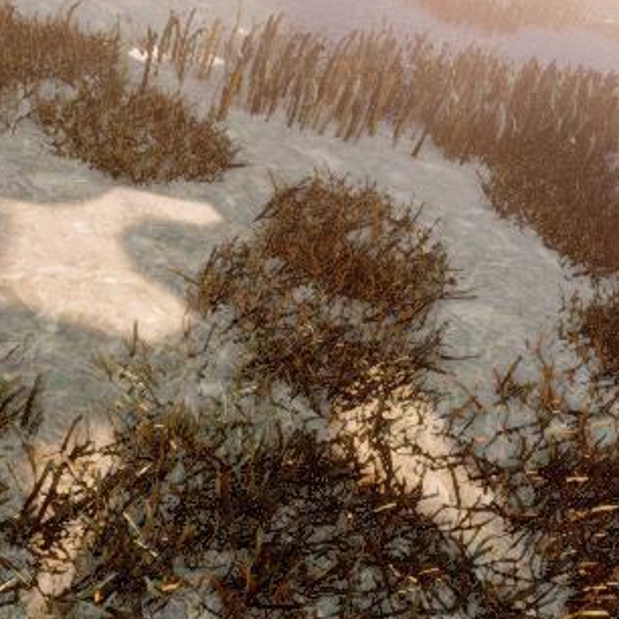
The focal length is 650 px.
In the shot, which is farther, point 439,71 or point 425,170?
point 439,71

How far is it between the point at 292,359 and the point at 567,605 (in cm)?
273

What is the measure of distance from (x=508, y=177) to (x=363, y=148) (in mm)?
3188

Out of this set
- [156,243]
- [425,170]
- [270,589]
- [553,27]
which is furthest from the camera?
[553,27]

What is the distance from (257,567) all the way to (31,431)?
176 centimetres

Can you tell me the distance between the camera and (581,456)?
6.26m

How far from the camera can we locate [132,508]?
13.3 ft

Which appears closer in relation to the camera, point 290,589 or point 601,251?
point 290,589

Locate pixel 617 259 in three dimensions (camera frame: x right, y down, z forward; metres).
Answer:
(4.39, -0.66, 10.30)

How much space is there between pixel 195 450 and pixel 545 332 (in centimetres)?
506

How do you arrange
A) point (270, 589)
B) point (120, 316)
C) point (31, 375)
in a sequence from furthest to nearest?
point (120, 316) → point (31, 375) → point (270, 589)

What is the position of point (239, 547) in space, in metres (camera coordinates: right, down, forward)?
(-0.46, 1.53, 4.02)

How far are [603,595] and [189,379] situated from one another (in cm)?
344

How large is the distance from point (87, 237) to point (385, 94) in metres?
7.62

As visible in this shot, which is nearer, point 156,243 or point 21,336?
point 21,336

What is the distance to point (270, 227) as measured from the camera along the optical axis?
312 inches

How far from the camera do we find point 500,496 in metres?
5.42

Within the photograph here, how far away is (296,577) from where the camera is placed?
3753 mm

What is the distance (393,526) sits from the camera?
4.75 metres

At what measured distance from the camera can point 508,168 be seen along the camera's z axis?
42.6ft

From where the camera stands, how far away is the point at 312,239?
297 inches

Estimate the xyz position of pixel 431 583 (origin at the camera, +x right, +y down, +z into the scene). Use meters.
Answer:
(0.81, 1.89, 4.46)

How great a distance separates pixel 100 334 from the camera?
5.32 metres
